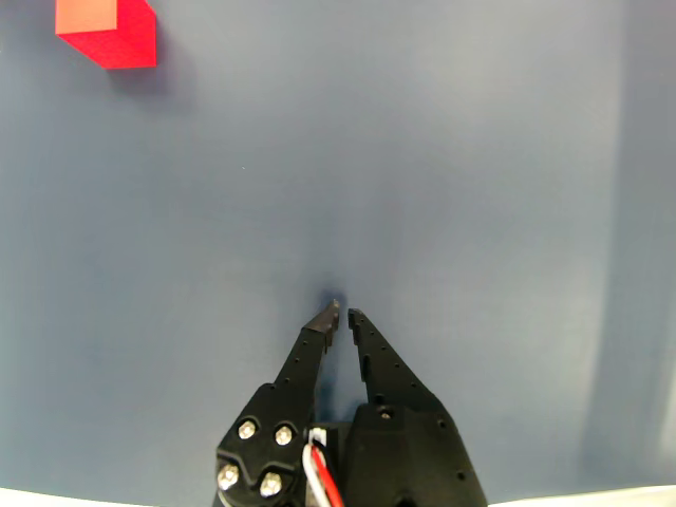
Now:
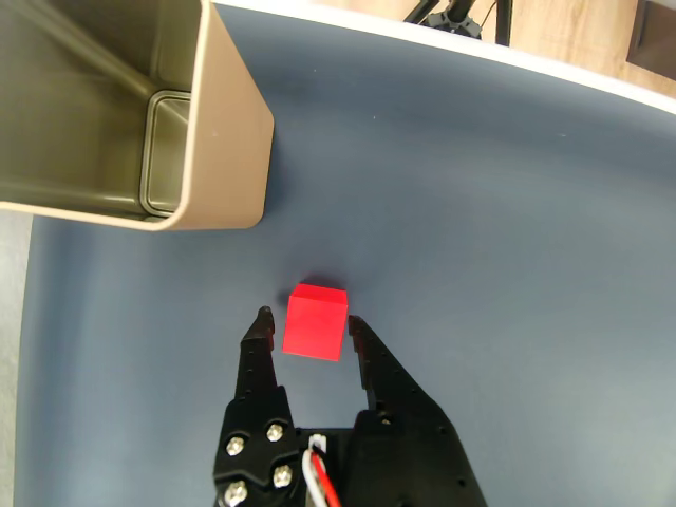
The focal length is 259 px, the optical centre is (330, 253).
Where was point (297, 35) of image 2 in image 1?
out of view
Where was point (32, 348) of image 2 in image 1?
out of view
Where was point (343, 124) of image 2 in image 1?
out of view
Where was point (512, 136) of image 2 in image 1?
out of view
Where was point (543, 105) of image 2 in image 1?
out of view
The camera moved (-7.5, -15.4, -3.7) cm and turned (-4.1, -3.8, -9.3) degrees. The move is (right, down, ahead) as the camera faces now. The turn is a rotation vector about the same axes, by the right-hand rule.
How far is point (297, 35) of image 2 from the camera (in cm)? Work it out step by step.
Match in image 1: out of view, so can't triangulate
Depth ~ 14.5 cm
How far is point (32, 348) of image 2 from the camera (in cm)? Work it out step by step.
Match in image 1: out of view, so can't triangulate
Depth ~ 16.6 cm
